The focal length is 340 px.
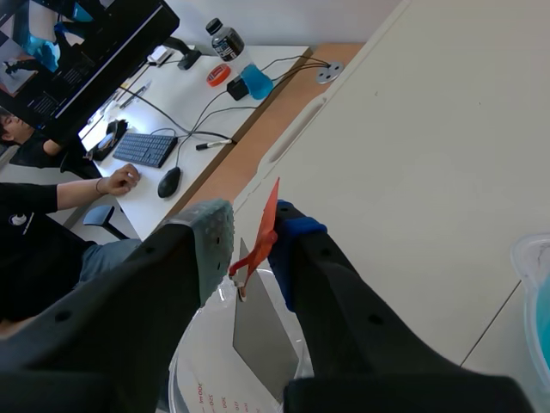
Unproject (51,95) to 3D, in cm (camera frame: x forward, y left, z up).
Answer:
(106.0, 73.2, 34.9)

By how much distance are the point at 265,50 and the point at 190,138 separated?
0.372 meters

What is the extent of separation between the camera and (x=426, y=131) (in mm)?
303

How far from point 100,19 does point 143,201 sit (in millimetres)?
606

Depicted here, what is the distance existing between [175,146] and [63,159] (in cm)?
156.9

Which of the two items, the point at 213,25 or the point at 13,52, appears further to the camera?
the point at 13,52

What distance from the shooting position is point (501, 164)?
9.89 inches

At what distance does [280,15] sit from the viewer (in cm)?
93.7

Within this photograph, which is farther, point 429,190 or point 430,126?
point 430,126

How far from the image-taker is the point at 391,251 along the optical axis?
26.3 centimetres

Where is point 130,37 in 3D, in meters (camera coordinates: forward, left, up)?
(1.104, 0.498, 0.554)

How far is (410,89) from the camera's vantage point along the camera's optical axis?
33.9cm

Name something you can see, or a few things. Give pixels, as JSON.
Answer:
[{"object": "orange handle", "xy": [265, 226]}]

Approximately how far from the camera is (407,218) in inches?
10.60

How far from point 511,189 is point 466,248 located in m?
0.054

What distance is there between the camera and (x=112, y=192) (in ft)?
3.524

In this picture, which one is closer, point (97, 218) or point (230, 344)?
point (230, 344)

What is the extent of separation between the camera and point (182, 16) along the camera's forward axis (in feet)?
4.515
